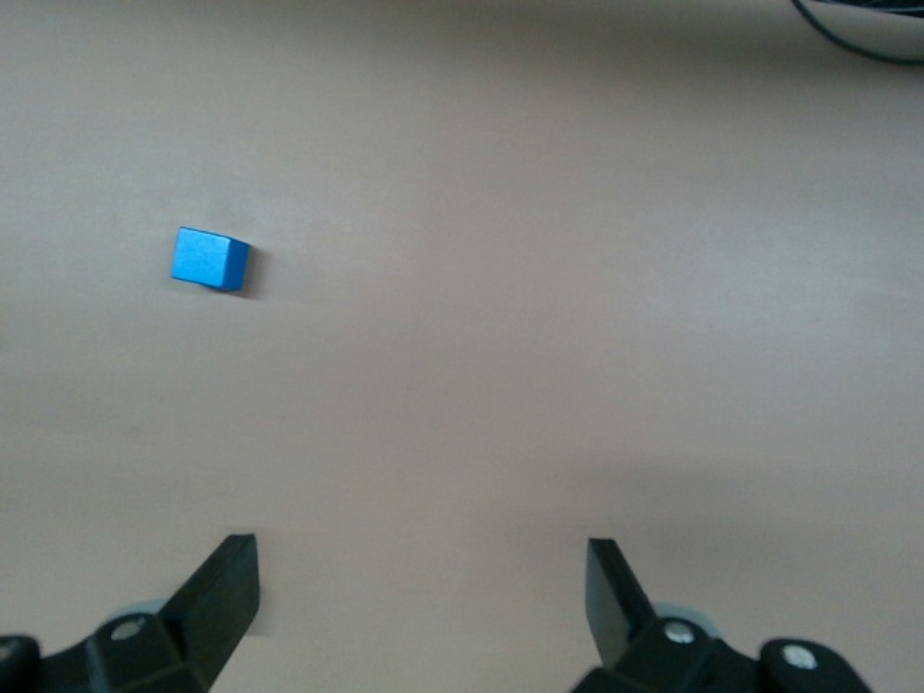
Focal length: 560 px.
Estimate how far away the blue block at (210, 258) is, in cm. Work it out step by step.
Real size ≈ 4.9 cm
Opposite edges: (204, 286), (216, 233)
Size in pixels = √((216 − 204)² + (286 − 233)²) = 54 px
Distance = focal length × real size / size in pixels = 560 × 4.9 / 54 = 50.8 cm
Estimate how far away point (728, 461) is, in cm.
60.3
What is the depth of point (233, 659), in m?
0.596
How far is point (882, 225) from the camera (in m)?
0.592
